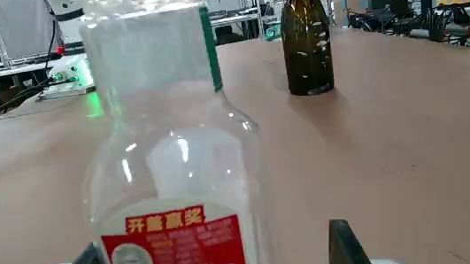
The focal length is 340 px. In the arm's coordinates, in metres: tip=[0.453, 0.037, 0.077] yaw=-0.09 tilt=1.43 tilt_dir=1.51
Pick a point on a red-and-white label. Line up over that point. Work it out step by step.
Red-and-white label: at (176, 260)
Going straight down, the gripper lands: below the picture
Gap right in the picture ≈ -0.009 m
Gap up in the picture ≈ -0.051 m, ignoring height (the point only appears above the landing spot because of the viewpoint)
Picture right, in the arm's axes = (cos(yaw), sin(yaw)) = (cos(-0.09), sin(-0.09)) = (0.996, -0.090)
Picture up, in the arm's axes = (-sin(yaw), cos(yaw)) = (0.090, 0.996)
Move = gap right × picture right + gap up × picture up = -0.009 × (0.996, -0.090) + (-0.051) × (0.090, 0.996) = (-0.014, -0.050) m
Target = tip + move = (0.453, 0.037) + (-0.014, -0.050) = (0.439, -0.013) m
Length of the move = √((-0.014)² + (-0.050)²) = 0.052 m
Lined up to begin with (within 0.02 m)? 0.052 ≥ 0.02, so no
